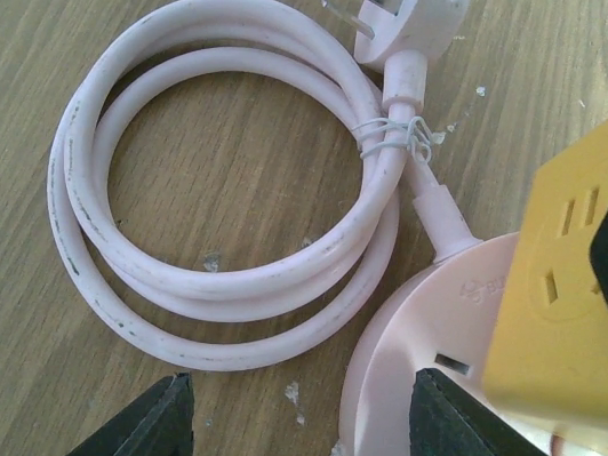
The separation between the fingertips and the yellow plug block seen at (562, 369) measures 0.051 m.
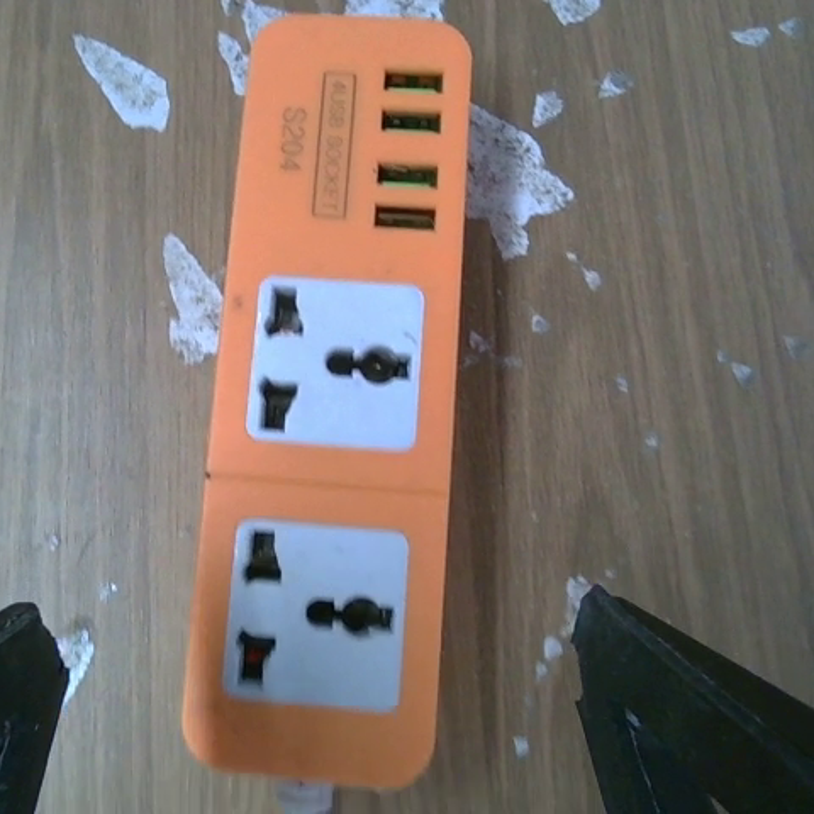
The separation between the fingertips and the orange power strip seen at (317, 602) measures 0.033 m.
